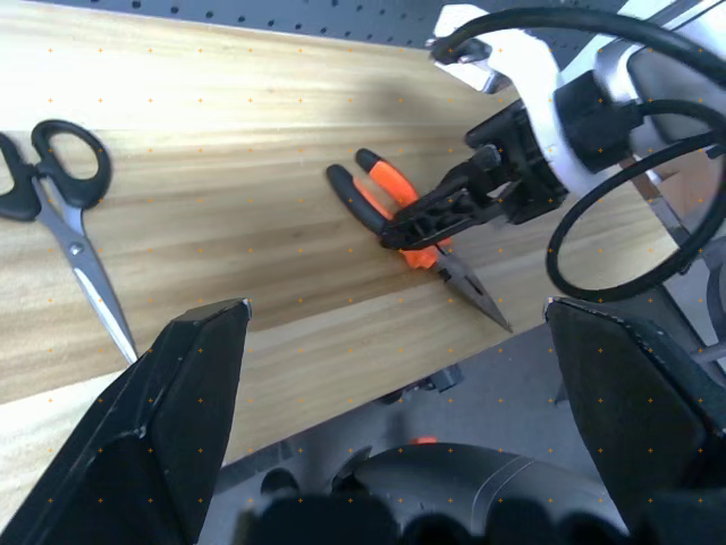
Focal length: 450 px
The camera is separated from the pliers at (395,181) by 32.1 cm.
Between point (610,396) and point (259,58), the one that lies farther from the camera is point (259,58).
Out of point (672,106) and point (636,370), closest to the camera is point (636,370).
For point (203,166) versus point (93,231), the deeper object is point (203,166).
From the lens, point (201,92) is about 29.8 cm away.
